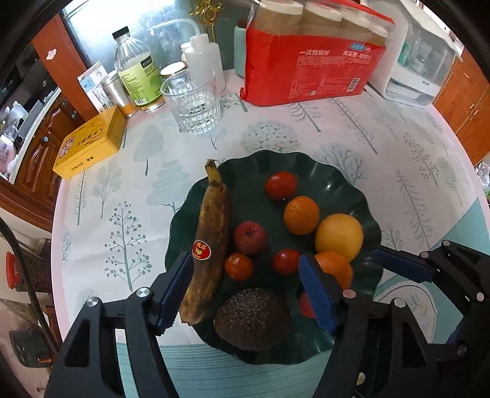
(1) For the tree-patterned bench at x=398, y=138 and the large yellow orange, whose distance to the camera is larger?
A) the tree-patterned bench
B) the large yellow orange
Solution: A
(2) For the rough dark avocado and the browned banana, whose distance to the camera is larger?
A) the browned banana
B) the rough dark avocado
Solution: A
(3) For the yellow tin and the green plate, whose distance to the camera is larger?
A) the green plate
B) the yellow tin
Solution: B
(4) Can you estimate how wide the dark red fruit actually is?
A) 0.7 centimeters
B) 6.5 centimeters
C) 3.1 centimeters
D) 1.5 centimeters
Solution: C
(5) Tell me how far into the scene the mandarin sits, measured from the camera.
A) 17.6 centimeters
B) 28.7 centimeters
C) 46.9 centimeters
Solution: A
(6) how far apart the tree-patterned bench and the rough dark avocado at x=253, y=318
A) 39.6 centimeters
B) 309.2 centimeters
C) 78.5 centimeters
D) 155.8 centimeters
Solution: A
